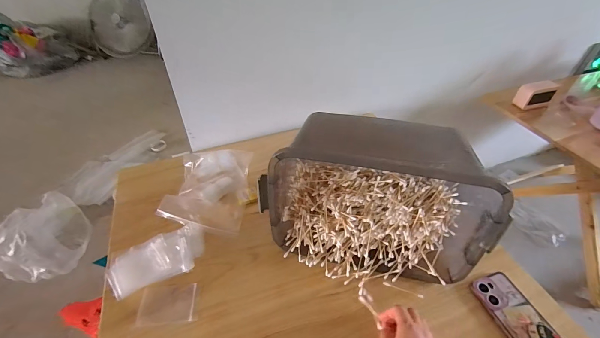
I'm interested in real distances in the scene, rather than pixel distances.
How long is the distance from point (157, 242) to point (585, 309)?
1.492m

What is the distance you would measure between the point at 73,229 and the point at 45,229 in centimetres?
9.9

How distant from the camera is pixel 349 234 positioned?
0.564 metres

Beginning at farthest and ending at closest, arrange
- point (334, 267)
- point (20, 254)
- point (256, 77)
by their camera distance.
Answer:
point (20, 254) > point (256, 77) > point (334, 267)

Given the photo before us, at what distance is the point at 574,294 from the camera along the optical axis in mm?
1105

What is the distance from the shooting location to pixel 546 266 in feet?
3.795

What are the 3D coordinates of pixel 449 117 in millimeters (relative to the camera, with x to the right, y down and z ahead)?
(575, -196, 1106)

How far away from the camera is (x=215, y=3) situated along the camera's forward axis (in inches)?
26.99

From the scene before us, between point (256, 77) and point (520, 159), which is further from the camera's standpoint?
point (520, 159)

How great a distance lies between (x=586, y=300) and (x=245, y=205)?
52.27 inches

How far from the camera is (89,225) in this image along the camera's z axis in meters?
1.216

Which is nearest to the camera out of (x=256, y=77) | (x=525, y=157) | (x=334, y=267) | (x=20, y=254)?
(x=334, y=267)

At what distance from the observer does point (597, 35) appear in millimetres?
1156

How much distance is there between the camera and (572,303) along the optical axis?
3.616 feet

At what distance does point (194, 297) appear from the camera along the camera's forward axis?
0.531 meters

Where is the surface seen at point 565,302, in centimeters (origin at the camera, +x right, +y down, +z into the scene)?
(102.9, 51.4, 111.3)

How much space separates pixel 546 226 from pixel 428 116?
0.857 m

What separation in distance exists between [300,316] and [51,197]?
1198 mm

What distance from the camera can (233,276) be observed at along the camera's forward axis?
56.1 centimetres

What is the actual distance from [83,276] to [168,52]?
961mm

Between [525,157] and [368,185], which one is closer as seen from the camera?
[368,185]

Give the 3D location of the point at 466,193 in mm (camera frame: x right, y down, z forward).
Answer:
(347, 51, 599)

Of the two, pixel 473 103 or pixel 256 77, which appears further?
pixel 473 103
